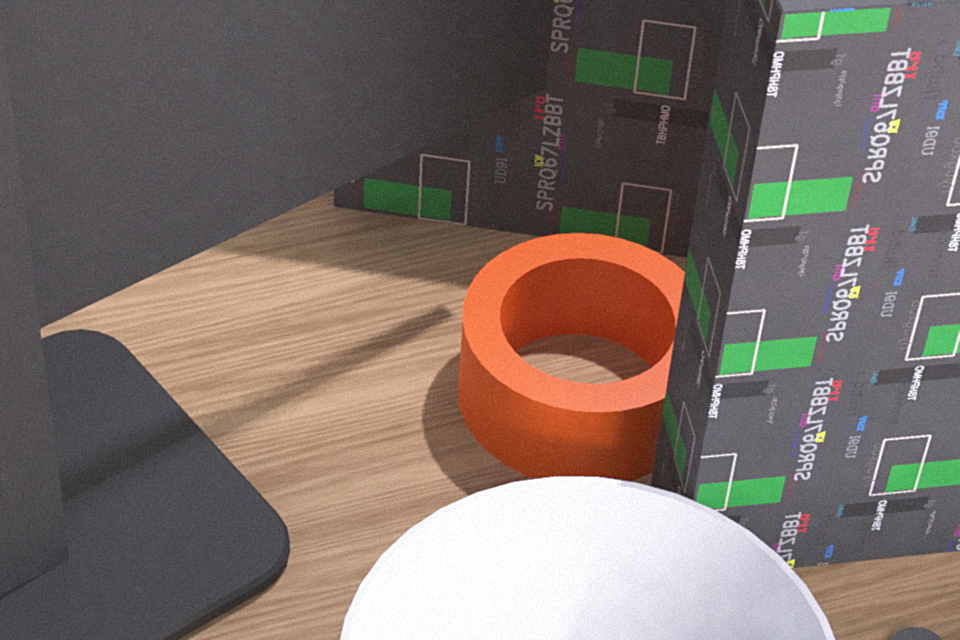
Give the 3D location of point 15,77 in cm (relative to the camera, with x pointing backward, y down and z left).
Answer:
(-76.9, -8.3, 15.9)

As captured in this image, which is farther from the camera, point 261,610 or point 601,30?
point 601,30

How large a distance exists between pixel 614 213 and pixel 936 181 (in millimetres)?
283

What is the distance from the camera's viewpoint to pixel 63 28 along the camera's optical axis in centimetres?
77.0

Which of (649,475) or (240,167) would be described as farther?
(649,475)

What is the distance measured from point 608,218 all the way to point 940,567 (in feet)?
0.76

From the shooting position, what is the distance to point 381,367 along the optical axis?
1005 mm

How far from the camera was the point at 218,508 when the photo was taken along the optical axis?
0.93 metres

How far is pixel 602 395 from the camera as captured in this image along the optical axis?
934 mm

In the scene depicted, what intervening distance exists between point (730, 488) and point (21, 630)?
11.21 inches

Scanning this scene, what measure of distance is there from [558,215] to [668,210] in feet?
0.17

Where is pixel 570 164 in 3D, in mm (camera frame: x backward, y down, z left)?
(-1034, -72, -42)

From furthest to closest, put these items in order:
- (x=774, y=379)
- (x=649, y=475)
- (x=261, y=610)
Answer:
1. (x=649, y=475)
2. (x=261, y=610)
3. (x=774, y=379)

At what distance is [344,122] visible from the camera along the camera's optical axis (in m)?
0.90

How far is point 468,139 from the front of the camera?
3.390 ft

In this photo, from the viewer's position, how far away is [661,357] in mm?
998

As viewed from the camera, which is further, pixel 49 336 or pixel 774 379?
pixel 49 336

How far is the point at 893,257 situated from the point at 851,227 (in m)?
0.03

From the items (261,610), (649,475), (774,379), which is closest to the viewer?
(774,379)

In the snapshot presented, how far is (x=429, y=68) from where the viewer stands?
910 mm

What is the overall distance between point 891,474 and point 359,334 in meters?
0.26

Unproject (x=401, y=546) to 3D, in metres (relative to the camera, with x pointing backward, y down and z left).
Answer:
(-0.866, 0.087, 0.030)

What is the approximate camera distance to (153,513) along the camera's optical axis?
0.93 metres
